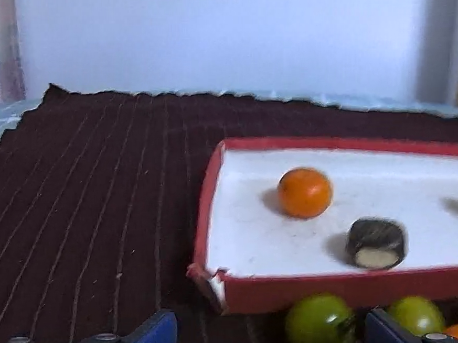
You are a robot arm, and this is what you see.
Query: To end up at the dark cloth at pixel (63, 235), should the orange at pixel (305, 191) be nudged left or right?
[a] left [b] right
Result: a
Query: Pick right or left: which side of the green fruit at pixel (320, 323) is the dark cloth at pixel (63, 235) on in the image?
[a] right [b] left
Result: b
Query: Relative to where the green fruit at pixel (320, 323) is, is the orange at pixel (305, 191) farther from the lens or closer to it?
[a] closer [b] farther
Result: b
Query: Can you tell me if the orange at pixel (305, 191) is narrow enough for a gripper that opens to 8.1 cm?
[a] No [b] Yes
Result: b
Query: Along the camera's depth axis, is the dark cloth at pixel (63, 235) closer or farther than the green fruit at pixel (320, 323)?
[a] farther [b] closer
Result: a
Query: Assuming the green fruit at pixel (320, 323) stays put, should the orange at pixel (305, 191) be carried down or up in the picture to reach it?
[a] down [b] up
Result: a
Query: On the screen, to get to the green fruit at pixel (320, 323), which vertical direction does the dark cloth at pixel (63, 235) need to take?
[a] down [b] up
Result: a
